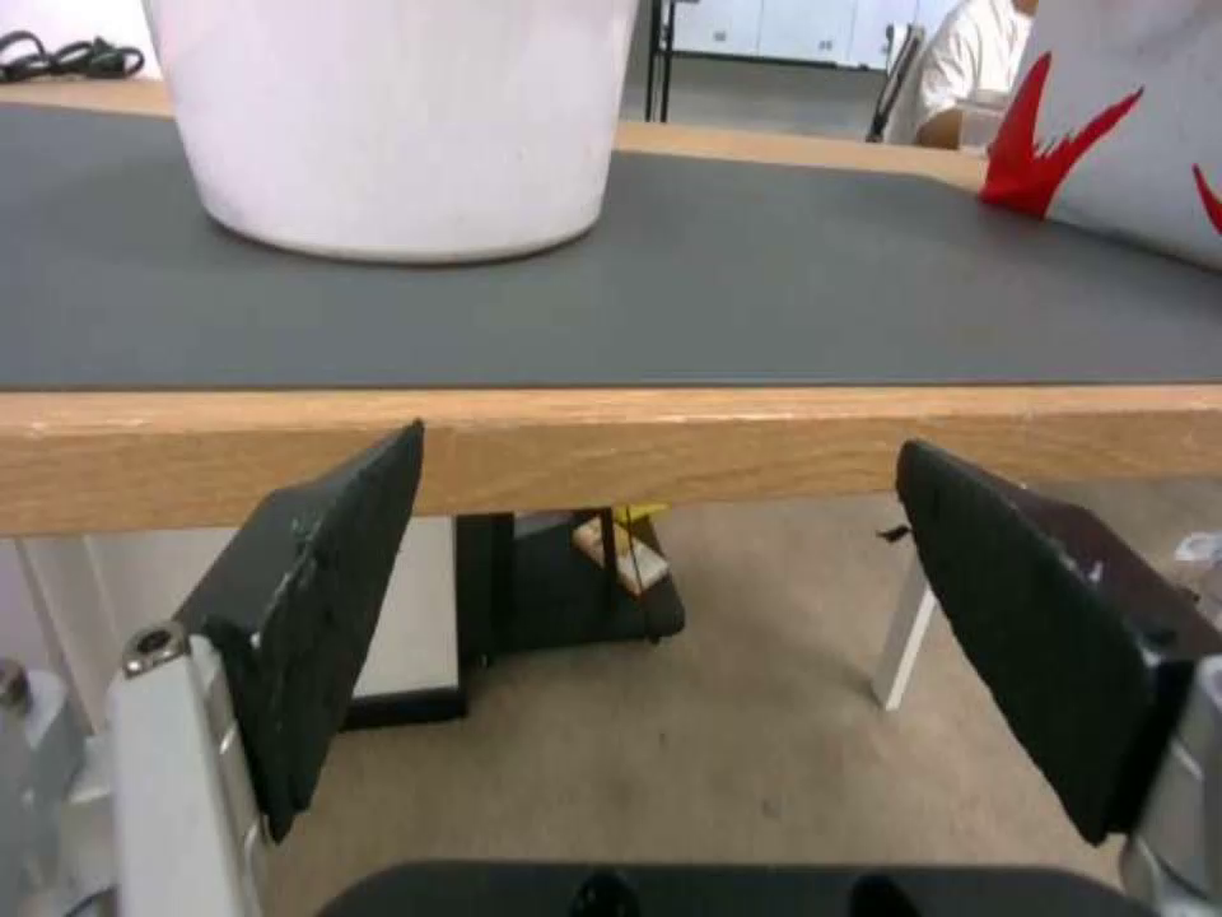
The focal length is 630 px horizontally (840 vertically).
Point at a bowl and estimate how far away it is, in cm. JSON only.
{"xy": [396, 120], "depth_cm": 23.5}
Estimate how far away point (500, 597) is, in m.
1.24
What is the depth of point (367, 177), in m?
0.24
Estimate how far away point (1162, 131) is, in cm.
38.8
